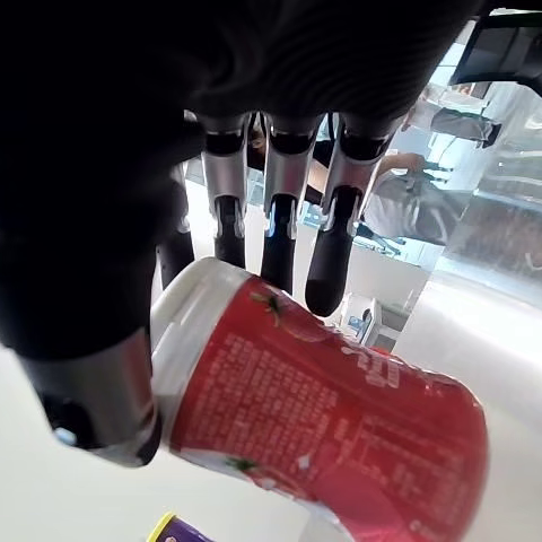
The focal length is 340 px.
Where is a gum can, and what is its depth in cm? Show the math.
Pixel: (334, 419)
Endpoints: (273, 492), (352, 335)
Span in pixels = sqrt((352 - 273)**2 + (492 - 335)**2) = 176 px
Physical span ~ 5.1 cm
Distance from the camera = focal length * physical span / span in pixels = 340 * 5.1 / 176 = 9.9 cm
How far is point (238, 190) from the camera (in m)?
0.15
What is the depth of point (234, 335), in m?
0.09
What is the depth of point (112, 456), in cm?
7.7
